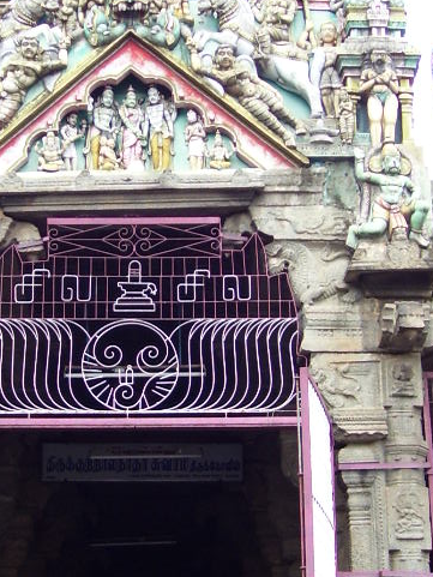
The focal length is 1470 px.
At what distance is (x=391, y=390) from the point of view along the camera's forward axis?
32.8ft

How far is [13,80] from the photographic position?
10.5 meters

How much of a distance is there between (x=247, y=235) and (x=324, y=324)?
2.85 feet

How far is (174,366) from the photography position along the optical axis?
989 cm

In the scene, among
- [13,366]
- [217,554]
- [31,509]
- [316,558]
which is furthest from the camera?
[217,554]

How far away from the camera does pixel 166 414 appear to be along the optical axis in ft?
31.9

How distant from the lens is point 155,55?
10.5m

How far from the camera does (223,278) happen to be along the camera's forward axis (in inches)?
406

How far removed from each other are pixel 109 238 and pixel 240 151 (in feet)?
3.71

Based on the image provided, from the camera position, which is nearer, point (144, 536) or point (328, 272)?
point (328, 272)

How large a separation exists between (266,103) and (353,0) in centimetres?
111

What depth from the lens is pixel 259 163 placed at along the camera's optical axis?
410 inches

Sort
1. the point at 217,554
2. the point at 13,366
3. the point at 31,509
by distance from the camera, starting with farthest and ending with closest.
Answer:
the point at 217,554
the point at 31,509
the point at 13,366

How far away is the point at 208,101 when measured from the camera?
10485 mm

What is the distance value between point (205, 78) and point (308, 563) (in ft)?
12.8

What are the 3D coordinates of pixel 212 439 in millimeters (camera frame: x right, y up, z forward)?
(-33, -1322, 12852)

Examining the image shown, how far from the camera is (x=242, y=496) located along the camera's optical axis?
1527cm

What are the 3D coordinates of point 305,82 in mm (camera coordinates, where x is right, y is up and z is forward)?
(651, 1517, 10812)

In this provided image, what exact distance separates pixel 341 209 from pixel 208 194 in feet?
3.09

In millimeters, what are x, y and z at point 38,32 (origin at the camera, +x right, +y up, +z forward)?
(-1300, 1872, 10688)

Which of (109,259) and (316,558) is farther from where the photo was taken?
(109,259)

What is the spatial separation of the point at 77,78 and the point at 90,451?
359cm

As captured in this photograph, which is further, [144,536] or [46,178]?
[144,536]
